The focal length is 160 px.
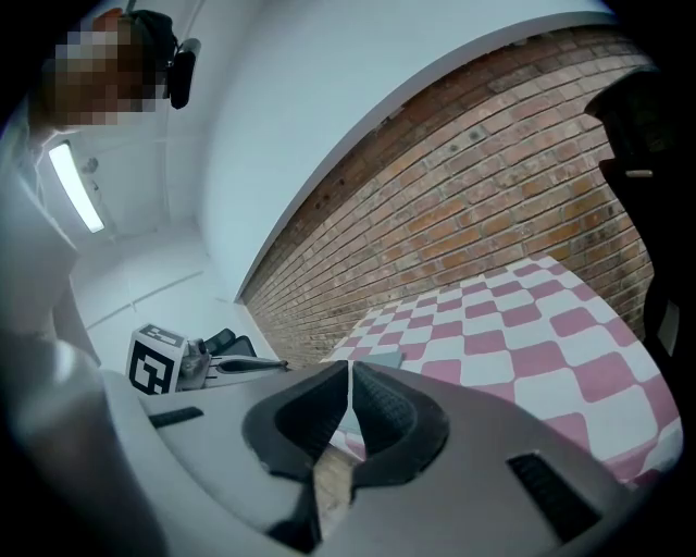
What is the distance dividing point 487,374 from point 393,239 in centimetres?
57.4

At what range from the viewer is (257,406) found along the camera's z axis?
48mm

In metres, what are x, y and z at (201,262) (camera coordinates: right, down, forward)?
(-2.433, -0.265, 2.153)

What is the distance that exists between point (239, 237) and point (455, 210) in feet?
4.978

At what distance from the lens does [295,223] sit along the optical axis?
97.6 cm

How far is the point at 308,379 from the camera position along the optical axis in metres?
0.074

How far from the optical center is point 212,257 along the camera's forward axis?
2.148m

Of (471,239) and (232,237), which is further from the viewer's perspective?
(232,237)

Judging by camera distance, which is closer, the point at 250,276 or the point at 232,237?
the point at 232,237

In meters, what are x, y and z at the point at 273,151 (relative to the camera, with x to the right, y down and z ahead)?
(-0.395, -0.656, 0.679)

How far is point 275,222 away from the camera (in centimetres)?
87.0

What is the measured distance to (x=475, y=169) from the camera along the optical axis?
1.322 feet

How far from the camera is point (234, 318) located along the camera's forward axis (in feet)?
7.423

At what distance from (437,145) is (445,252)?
15.45 inches

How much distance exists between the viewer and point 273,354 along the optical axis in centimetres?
244.4

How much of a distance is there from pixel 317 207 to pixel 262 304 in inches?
58.90

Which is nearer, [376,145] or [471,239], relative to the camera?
[471,239]
